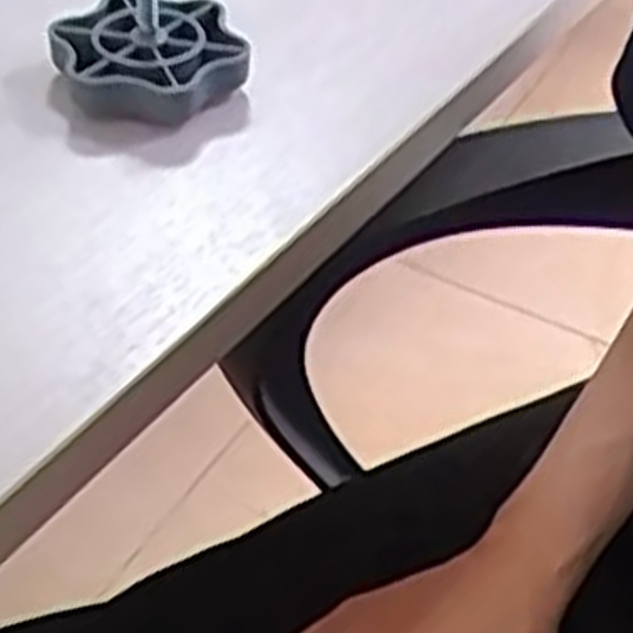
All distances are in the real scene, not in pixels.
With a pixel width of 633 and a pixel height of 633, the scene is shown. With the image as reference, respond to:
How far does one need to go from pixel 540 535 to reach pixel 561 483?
0.085ft

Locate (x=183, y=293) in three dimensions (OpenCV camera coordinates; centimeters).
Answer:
(-4.4, -0.7, 40.7)

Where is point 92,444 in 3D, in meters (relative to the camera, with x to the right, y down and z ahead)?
(-0.068, 0.039, 0.369)

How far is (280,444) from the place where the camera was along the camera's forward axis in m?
0.68

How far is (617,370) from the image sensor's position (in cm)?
53.1

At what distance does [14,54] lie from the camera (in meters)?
0.52

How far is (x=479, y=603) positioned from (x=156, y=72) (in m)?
0.24

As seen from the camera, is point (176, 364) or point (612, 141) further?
point (612, 141)

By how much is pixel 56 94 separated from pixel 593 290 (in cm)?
111.0

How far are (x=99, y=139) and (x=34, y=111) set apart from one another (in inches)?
1.21

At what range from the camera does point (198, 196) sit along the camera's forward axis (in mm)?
444

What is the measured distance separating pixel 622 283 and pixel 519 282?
0.13 metres

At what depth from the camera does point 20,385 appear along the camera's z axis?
37.4cm

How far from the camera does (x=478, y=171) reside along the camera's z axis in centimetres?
63.1

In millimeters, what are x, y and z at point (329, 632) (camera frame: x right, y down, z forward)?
(5, 136, 516)

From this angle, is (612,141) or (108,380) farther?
(612,141)

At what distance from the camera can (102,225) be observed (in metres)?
0.43

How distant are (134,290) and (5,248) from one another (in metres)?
0.05

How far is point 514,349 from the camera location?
1477 millimetres

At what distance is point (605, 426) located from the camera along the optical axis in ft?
1.69
